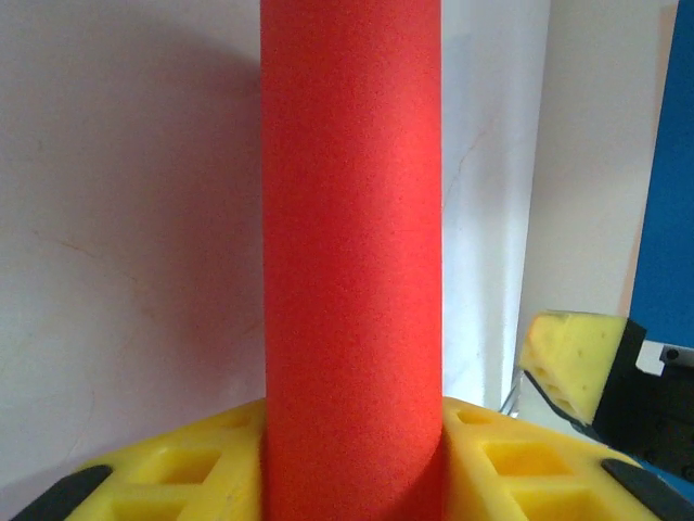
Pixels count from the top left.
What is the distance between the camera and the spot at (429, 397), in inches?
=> 2.7
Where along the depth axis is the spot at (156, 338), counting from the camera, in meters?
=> 0.118
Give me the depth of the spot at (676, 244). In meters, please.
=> 0.522
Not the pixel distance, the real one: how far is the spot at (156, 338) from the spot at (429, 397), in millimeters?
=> 83
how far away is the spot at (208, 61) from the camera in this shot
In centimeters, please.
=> 12.1
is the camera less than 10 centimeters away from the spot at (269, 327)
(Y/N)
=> Y.
